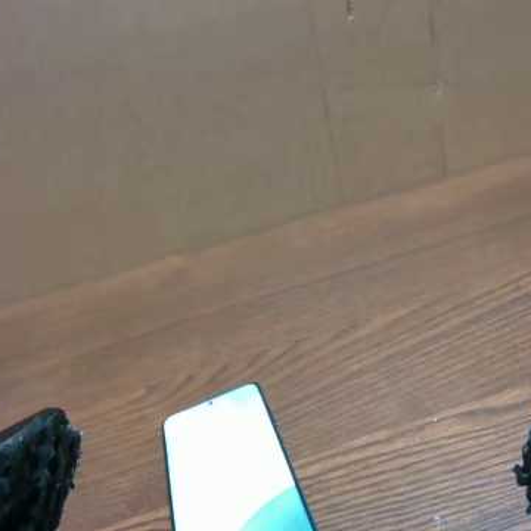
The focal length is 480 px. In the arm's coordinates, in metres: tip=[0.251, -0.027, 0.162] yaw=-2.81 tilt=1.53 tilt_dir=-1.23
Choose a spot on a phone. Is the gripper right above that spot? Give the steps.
Phone: at (236, 493)
Going straight down, the gripper lands: below the image
Error right in the image ~ -0.074 m
Error up in the image ~ 0.112 m
Image right, in the arm's axes = (cos(yaw), sin(yaw)) = (cos(-2.81), sin(-2.81)) = (-0.946, -0.326)
Image up, in the arm's axes = (-sin(yaw), cos(yaw)) = (0.326, -0.946)
Move = error right * image right + error up * image up = -0.074 * (-0.946, -0.326) + 0.112 * (0.326, -0.946) = (0.107, -0.082) m
Target = tip + move = (0.251, -0.027) + (0.107, -0.082) = (0.358, -0.109) m
Distance to move = sqrt(0.107**2 + (-0.082)**2) = 0.135 m
Lined up (within 0.02 m)? 0.135 >= 0.02, so no
